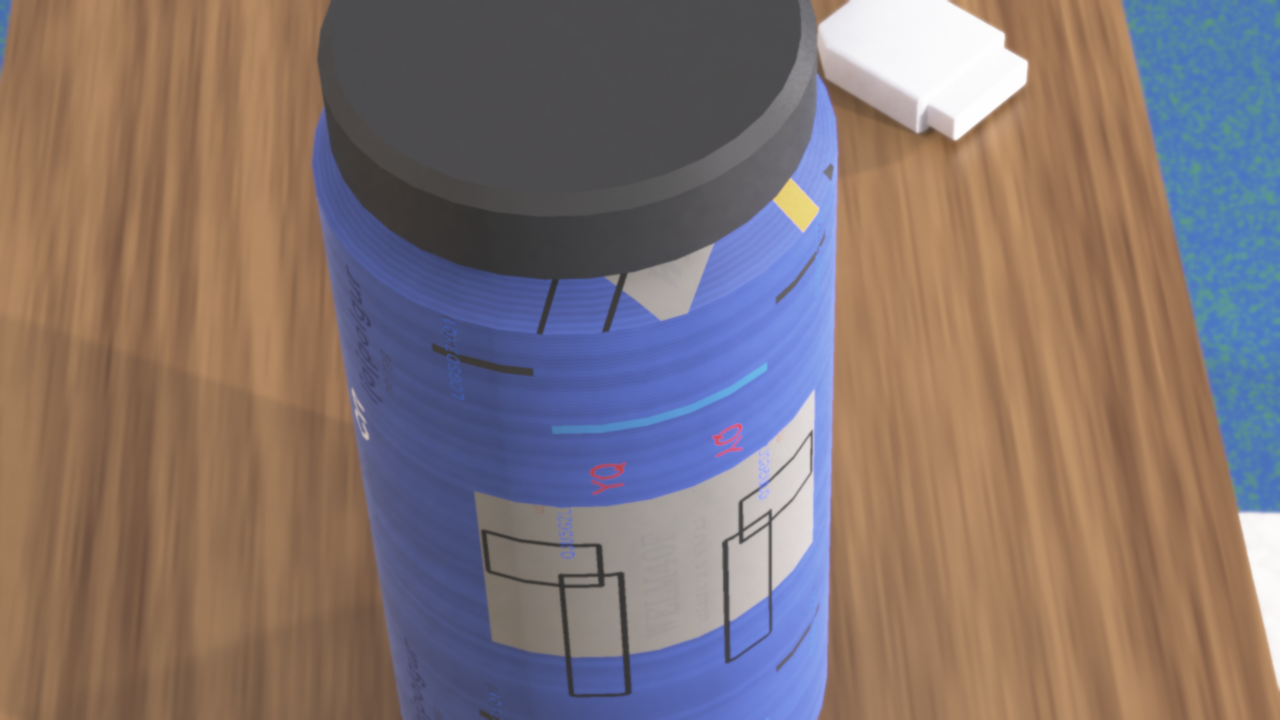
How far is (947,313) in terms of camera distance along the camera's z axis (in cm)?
53.4

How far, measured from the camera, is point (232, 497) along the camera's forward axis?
511 mm

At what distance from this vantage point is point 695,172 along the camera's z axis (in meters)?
0.358

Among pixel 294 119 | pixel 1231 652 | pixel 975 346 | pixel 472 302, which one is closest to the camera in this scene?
pixel 472 302

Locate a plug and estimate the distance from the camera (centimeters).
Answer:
[919, 62], 56.4 centimeters

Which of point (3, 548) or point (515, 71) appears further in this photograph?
point (3, 548)

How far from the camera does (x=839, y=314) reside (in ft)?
1.753

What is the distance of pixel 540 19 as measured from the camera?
37.6 centimetres

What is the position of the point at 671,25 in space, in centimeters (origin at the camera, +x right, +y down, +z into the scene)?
(0.4, -4.2, 37.5)

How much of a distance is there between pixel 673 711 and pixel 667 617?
2.3 cm

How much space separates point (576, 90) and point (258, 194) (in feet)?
0.665

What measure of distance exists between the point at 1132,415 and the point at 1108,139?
69mm

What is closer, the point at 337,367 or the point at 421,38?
the point at 421,38

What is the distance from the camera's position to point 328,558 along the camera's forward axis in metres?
0.501

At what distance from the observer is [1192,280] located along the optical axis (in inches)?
75.83

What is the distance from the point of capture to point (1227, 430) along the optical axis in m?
1.841

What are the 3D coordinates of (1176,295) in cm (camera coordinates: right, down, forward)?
(9.6, -1.2, 53.5)

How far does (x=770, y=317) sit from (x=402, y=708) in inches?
4.65
